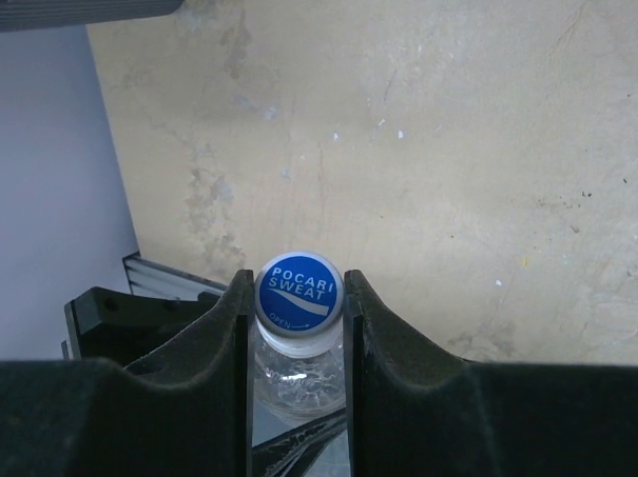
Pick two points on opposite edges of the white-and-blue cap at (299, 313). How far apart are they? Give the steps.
Real size ≈ 2.9 cm
Edge pixels: (299, 252), (299, 357)
Size in the image = 357 - 252 = 105 px
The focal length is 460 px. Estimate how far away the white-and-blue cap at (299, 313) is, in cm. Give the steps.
Depth = focal length · real size / size in the image = 460 · 2.9 / 105 = 12.7 cm
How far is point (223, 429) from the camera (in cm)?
7.6
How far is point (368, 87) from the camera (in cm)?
42.6
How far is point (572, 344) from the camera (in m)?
0.40
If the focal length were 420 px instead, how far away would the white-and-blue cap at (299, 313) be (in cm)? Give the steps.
Depth = focal length · real size / size in the image = 420 · 2.9 / 105 = 11.6 cm
